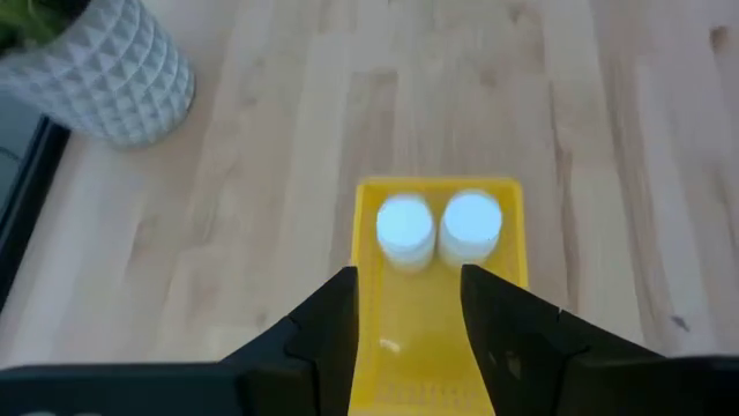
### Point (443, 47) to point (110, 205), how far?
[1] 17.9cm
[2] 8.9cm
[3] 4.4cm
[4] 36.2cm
4

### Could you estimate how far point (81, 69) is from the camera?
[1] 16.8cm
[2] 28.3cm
2

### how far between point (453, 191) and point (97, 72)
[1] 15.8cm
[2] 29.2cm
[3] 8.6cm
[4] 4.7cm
2

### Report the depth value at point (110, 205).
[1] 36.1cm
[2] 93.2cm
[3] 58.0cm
1

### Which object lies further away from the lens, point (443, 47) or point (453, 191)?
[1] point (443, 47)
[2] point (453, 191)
1

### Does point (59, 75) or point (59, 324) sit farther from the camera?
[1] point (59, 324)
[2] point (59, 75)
1

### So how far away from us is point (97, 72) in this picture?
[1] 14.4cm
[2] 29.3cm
2

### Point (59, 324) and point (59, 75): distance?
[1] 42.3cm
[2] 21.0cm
2

